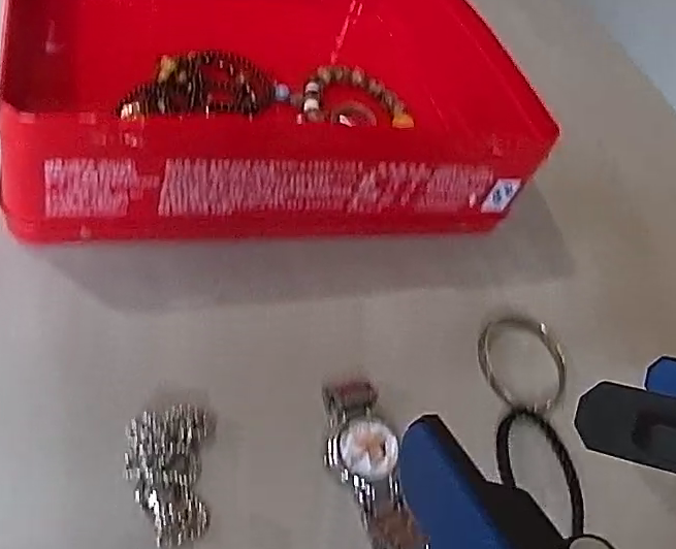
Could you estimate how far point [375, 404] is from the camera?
Roughly 0.240 metres.
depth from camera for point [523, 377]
Roughly 0.281 metres.
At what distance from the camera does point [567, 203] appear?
Roughly 0.376 metres.
